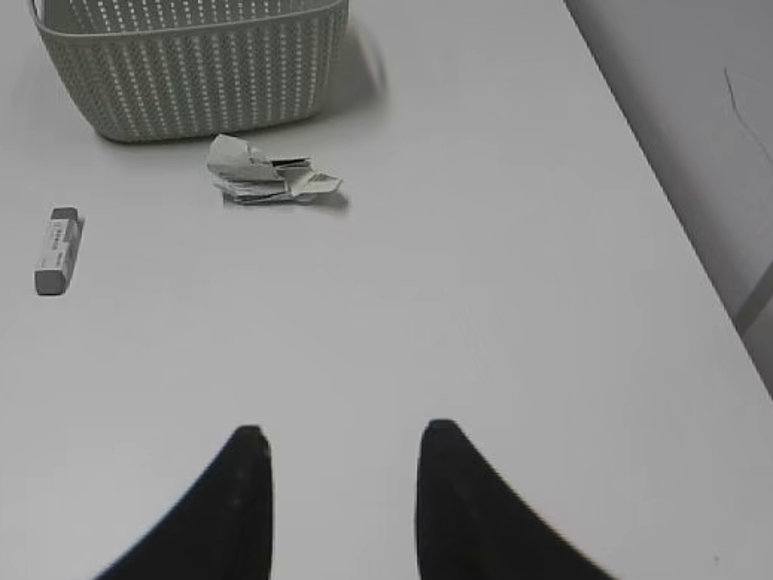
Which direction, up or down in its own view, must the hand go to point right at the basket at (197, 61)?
up

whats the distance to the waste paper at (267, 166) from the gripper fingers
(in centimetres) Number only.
38.4

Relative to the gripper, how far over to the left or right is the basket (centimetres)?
left: 8.9

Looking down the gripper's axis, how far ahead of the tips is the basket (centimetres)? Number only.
40.4

